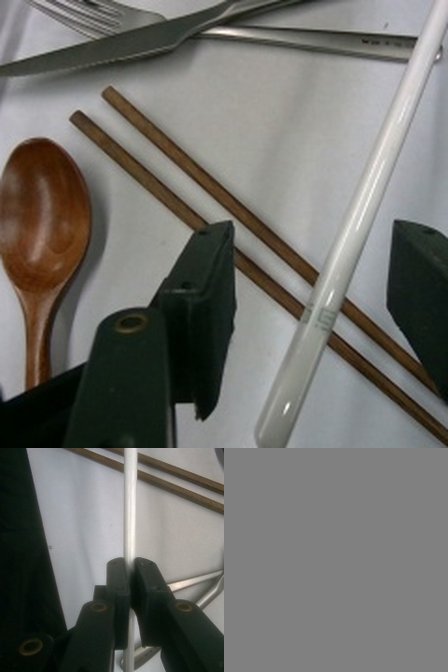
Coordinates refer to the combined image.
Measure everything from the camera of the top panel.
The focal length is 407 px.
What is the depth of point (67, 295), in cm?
17.6
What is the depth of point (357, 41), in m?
0.193
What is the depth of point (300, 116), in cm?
18.8
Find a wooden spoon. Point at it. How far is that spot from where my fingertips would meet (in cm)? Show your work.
Where the fingertips would meet: pixel (313, 251), depth ≈ 11.4 cm
Wooden spoon: pixel (41, 209), depth ≈ 16.8 cm
Ahead = object depth - fingertip depth = 16.8 - 11.4 = 5.4 cm
Right of the fingertips ≈ -10.9 cm
Down from the fingertips ≈ -1.4 cm
Distance = √(ahead² + right² + down²) = √(5.4² + (-10.9)² + (-1.4)²) = 12.2 cm
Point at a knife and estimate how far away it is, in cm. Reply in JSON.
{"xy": [127, 47], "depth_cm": 18.8}
